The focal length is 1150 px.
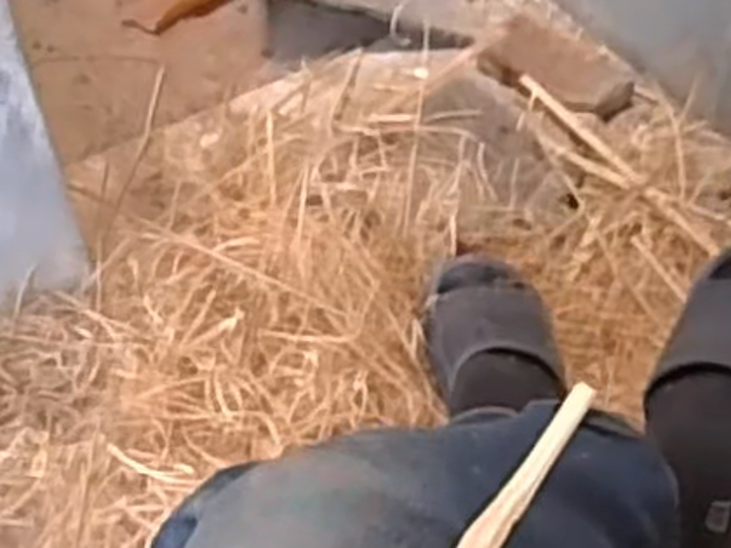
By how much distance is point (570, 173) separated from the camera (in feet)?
3.944

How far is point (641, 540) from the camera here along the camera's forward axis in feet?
2.052

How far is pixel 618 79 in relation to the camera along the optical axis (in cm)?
131.8

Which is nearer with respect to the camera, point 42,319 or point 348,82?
point 42,319

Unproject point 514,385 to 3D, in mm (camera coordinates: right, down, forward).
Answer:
(130, 98, 1001)

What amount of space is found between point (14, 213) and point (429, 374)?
0.395 metres

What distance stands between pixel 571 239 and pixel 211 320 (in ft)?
1.219

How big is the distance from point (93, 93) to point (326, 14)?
29.5 centimetres

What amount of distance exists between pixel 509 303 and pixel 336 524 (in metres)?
0.694

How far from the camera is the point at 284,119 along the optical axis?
52.18 inches

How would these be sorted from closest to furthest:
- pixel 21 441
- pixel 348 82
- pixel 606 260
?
pixel 21 441 < pixel 606 260 < pixel 348 82

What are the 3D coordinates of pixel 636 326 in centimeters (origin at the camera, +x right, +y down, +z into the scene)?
(26.0, 5.0, 110.4)

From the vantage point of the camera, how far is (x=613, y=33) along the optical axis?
1.394 m

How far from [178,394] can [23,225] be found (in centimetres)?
20.3

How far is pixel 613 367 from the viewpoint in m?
1.074

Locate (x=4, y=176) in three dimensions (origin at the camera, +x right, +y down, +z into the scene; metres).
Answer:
(-0.306, -0.082, 0.970)

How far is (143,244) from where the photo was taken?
1121 mm

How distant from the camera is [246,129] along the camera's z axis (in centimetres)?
125.0

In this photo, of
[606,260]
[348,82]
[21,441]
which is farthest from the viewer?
[348,82]

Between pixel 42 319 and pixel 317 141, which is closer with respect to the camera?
pixel 42 319

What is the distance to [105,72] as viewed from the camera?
4.592ft

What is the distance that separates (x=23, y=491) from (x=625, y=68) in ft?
2.635

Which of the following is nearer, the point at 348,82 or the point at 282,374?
the point at 282,374
